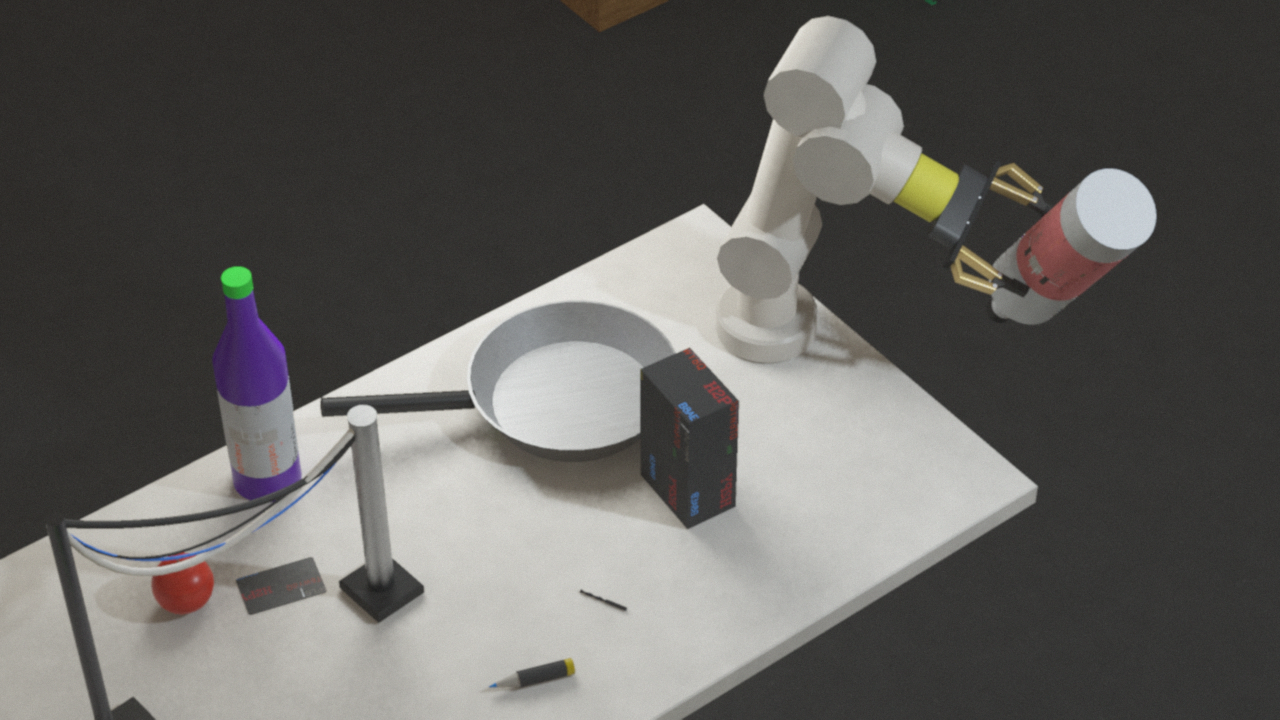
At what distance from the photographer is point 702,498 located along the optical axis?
8.933ft

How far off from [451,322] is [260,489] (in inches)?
57.05

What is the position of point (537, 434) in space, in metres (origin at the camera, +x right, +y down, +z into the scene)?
(-0.115, 0.084, 2.842)

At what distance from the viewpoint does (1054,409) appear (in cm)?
404.2

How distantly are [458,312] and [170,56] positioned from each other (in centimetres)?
89.9

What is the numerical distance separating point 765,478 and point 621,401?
197 mm

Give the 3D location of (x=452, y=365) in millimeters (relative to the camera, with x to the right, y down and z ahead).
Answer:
(-217, 6, 2927)

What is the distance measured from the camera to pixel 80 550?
2.301 meters

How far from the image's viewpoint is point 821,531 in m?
2.742

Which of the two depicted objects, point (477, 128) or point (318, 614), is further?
point (477, 128)

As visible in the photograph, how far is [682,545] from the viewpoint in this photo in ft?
8.950

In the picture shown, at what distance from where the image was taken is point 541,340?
2941 mm

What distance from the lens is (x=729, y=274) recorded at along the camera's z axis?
286.1 centimetres

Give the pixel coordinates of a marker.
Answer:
(538, 674)

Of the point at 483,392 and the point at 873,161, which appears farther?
the point at 483,392

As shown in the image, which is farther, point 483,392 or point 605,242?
point 605,242

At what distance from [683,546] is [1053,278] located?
1.596ft

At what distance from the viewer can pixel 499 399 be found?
2.881 m

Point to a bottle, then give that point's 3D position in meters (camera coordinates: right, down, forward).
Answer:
[254, 396], at (-0.405, 0.038, 2.660)
